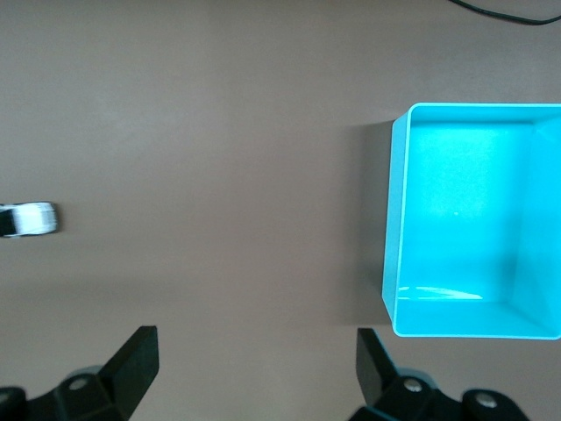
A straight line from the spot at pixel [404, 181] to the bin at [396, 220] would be six centimetres long.
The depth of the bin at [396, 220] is forty-nine centimetres.
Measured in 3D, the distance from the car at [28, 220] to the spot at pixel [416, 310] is sixty-four centimetres.
